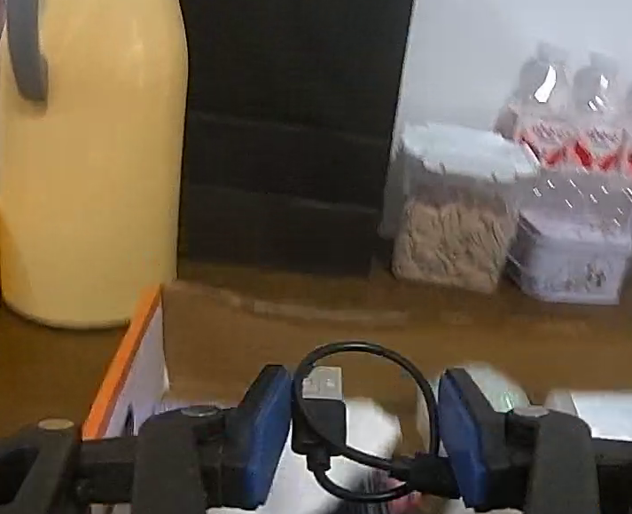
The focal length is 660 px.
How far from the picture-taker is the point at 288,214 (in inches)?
22.14

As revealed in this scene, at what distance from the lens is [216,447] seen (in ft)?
0.353

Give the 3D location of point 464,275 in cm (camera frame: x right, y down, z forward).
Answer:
(12.9, 1.7, 57.2)

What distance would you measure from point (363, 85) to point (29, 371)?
334 mm

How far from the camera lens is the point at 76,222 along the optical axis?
412mm

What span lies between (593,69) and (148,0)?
0.455m

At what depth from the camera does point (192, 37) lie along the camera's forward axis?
20.29 inches

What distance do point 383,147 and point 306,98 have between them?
2.98 inches

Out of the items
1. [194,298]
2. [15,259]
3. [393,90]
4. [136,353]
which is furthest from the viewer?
[393,90]

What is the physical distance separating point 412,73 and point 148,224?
325 mm

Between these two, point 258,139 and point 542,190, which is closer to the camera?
point 258,139

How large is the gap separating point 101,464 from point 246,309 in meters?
0.271

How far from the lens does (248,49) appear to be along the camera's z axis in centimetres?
51.8

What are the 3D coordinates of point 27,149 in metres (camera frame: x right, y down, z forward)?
(-0.186, -0.066, 0.392)

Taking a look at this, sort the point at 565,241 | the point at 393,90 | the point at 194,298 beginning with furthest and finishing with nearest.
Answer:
1. the point at 565,241
2. the point at 393,90
3. the point at 194,298

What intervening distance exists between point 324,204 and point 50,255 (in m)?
0.238

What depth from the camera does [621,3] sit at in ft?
1.989

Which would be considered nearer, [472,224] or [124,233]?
[124,233]

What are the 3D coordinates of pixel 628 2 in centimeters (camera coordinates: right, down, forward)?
(32.6, -26.7, 60.5)

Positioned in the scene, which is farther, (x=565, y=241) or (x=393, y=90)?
(x=565, y=241)

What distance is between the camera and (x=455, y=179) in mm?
541

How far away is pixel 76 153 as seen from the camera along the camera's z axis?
1.297 feet

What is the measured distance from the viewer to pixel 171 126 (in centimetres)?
43.8
